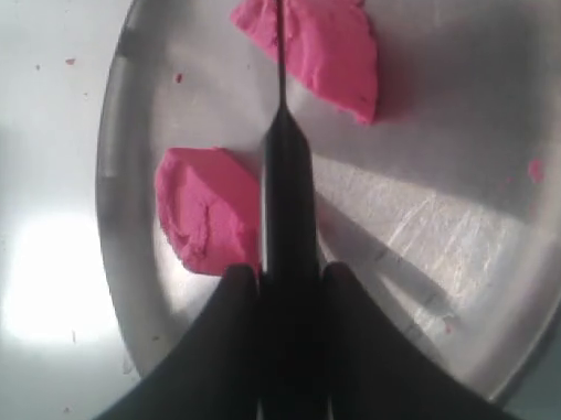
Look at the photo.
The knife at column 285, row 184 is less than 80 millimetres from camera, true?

No.

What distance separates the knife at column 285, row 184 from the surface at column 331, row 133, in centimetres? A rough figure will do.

11 centimetres.

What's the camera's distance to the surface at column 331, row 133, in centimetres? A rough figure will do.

22 centimetres.

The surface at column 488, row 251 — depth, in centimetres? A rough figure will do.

17 centimetres.

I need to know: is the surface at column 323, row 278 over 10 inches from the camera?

No.

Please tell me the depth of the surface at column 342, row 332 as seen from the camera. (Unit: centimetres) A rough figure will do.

9 centimetres.

